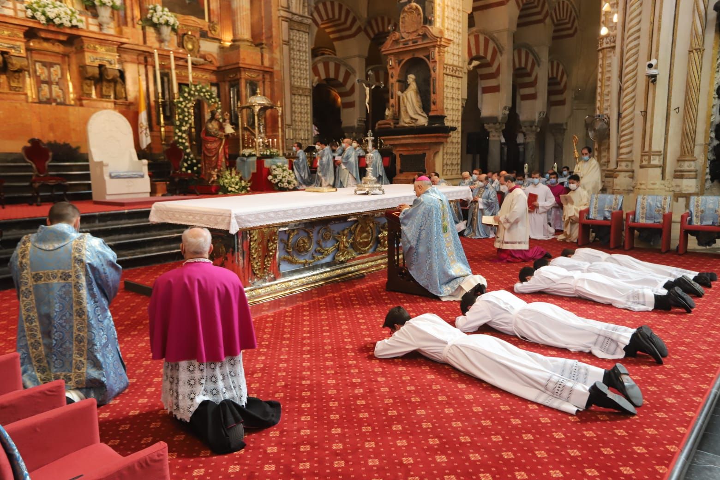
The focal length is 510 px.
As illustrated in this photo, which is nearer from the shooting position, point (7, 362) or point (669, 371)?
point (7, 362)

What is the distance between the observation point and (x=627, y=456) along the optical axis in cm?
268

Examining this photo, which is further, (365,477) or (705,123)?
(705,123)

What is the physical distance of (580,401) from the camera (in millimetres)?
3107

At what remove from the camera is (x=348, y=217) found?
672 centimetres

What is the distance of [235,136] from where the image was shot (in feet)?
45.4

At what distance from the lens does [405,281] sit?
20.0 feet

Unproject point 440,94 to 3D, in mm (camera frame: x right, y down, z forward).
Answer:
(1998, -3622, 12719)

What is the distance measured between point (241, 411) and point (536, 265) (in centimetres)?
426

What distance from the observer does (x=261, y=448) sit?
9.24ft

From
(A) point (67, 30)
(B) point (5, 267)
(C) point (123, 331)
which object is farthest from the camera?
(A) point (67, 30)

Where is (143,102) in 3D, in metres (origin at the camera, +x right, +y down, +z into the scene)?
(-5.01, -3.17, 11.78)

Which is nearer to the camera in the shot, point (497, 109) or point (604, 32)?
point (604, 32)

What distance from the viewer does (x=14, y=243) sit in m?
6.80

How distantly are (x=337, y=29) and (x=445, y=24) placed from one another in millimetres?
6922

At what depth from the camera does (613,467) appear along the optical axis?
2.58 m

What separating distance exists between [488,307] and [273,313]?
2258 mm

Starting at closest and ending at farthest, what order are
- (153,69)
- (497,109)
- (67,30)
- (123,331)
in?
1. (123,331)
2. (67,30)
3. (153,69)
4. (497,109)

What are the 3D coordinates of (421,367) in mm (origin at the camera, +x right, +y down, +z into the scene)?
(471, 972, 3896)

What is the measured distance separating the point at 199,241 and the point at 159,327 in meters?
0.53

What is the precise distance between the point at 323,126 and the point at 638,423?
20999 mm

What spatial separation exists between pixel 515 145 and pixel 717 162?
45.7ft

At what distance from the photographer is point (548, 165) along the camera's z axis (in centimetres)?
2100
